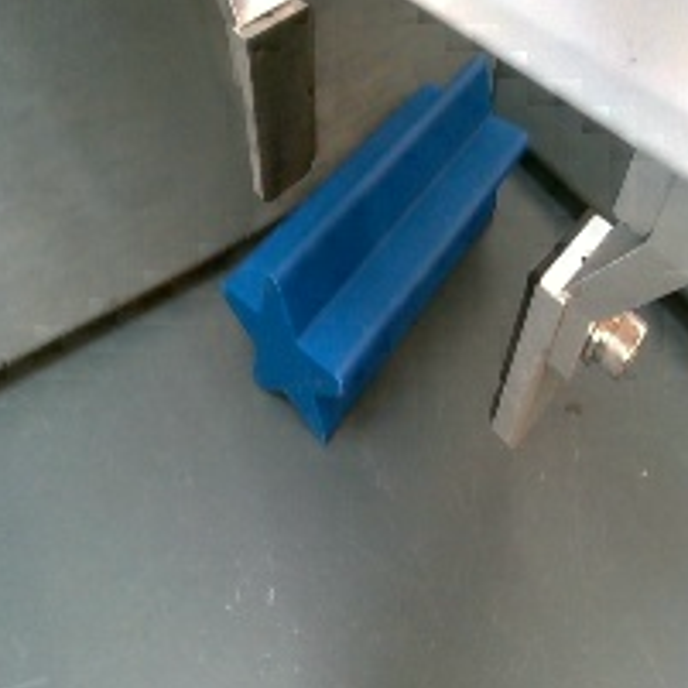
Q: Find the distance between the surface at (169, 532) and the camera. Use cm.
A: About 14.0 centimeters.
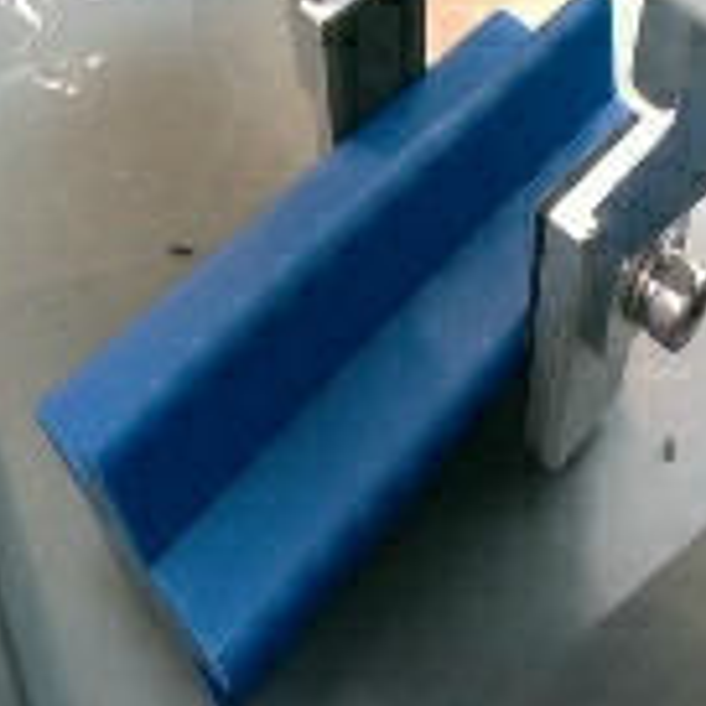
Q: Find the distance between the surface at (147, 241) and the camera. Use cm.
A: About 17.2 centimeters.
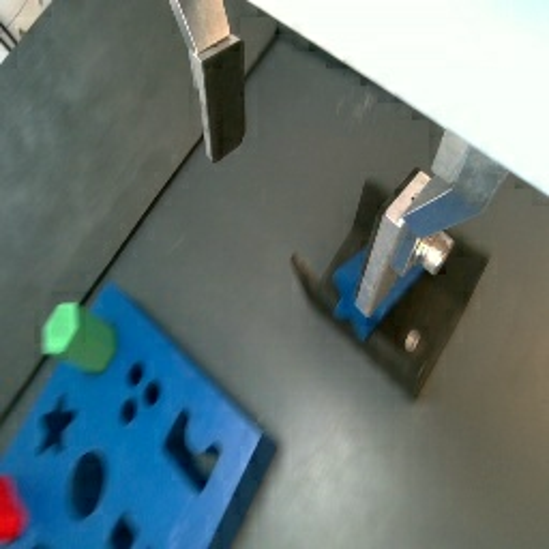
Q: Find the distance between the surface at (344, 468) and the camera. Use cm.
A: About 28.7 centimeters.
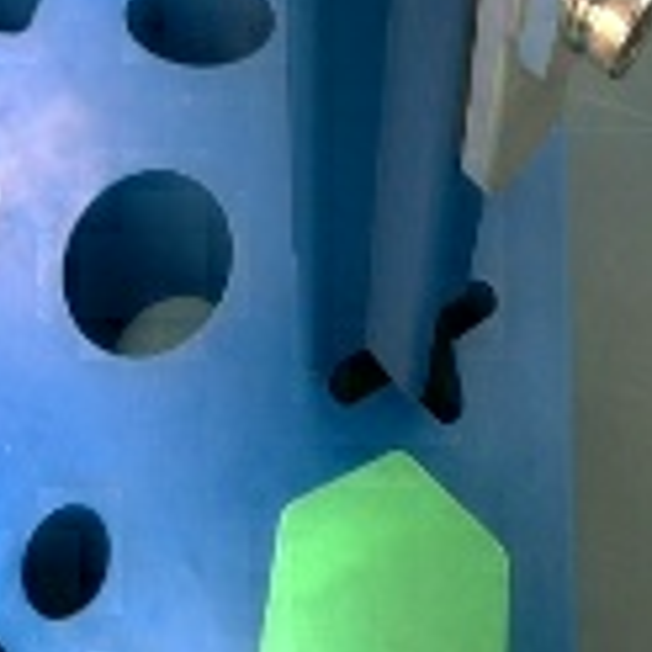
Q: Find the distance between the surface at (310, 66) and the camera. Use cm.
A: About 12.8 centimeters.
